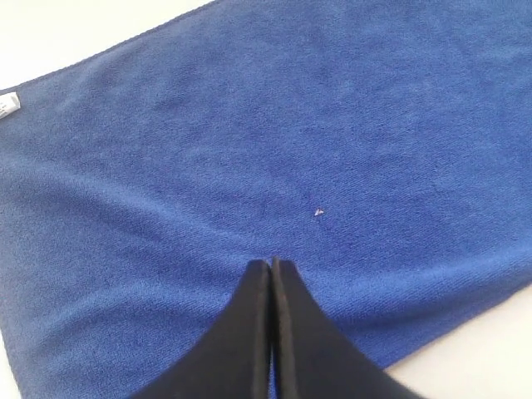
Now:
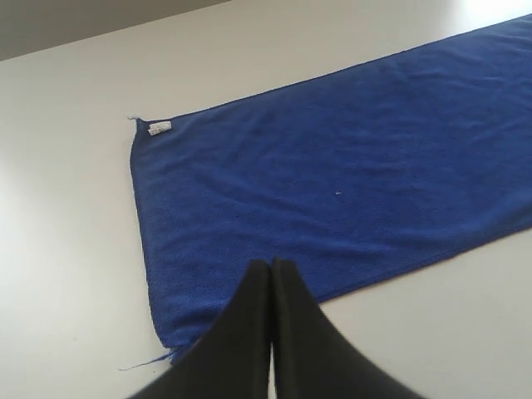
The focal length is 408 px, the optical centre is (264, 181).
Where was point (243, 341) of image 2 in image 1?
on the gripper
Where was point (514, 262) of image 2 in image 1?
out of view
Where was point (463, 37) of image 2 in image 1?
out of view
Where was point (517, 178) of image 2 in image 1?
out of view
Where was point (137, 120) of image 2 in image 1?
out of view
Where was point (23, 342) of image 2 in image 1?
out of view
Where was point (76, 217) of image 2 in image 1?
out of view
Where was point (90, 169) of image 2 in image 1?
out of view
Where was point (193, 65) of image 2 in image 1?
out of view
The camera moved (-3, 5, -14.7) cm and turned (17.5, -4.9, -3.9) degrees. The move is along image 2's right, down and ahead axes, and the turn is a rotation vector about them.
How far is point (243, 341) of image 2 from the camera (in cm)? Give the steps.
In image 1: it moves with the camera, so can't triangulate
Depth: about 7.6 cm
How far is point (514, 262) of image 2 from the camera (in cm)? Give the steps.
In image 1: out of view, so can't triangulate
Depth: about 34.3 cm
